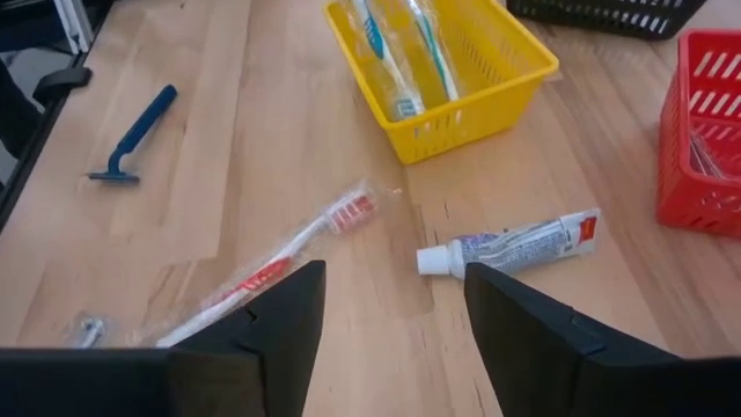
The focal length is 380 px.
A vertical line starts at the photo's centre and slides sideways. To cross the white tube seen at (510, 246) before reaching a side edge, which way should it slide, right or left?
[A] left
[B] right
[B] right
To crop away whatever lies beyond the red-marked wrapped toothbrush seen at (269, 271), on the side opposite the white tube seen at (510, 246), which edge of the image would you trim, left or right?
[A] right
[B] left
[B] left
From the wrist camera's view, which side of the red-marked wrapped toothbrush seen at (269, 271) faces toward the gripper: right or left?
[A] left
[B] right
[B] right
